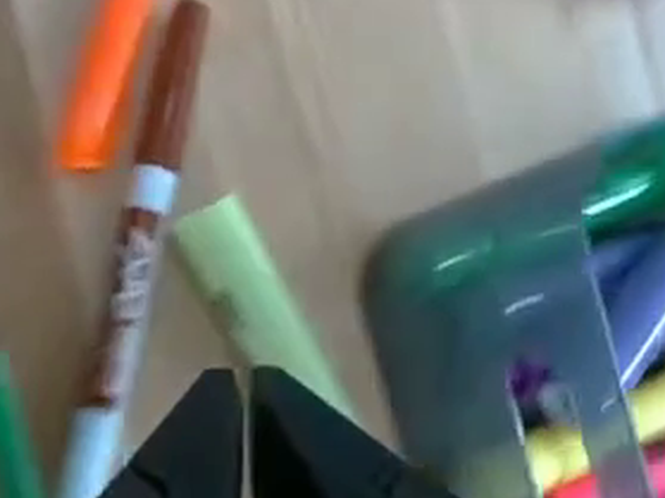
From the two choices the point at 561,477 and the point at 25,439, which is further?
the point at 561,477

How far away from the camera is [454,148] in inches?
9.91

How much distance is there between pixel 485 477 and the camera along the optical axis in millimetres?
202

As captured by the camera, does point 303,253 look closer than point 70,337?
No

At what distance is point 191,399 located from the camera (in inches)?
3.55

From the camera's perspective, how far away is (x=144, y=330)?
189 millimetres

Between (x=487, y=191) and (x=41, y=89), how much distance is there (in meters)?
0.138

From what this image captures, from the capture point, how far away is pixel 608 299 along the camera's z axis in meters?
0.233

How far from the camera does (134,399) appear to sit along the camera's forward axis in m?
0.185

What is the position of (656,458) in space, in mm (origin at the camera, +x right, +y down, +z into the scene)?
(93, 62, 247)

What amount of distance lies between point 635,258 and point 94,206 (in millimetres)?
156

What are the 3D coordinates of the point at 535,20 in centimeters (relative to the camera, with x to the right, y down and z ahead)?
(6.6, -7.7, 27.9)

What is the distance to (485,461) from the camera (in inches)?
7.86

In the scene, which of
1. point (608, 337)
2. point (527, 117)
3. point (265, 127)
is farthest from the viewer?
point (527, 117)

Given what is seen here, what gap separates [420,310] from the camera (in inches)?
8.45

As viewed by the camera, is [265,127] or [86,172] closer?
[86,172]

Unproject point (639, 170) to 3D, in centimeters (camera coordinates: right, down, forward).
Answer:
(9.3, -2.4, 26.3)

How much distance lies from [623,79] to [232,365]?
182 millimetres

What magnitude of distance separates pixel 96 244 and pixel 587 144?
0.571 feet

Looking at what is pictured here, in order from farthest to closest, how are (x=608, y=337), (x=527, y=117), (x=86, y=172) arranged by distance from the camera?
(x=527, y=117) → (x=86, y=172) → (x=608, y=337)

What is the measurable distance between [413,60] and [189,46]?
77 millimetres

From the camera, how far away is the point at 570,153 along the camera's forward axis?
0.906ft

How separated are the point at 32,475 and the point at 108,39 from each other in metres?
0.108
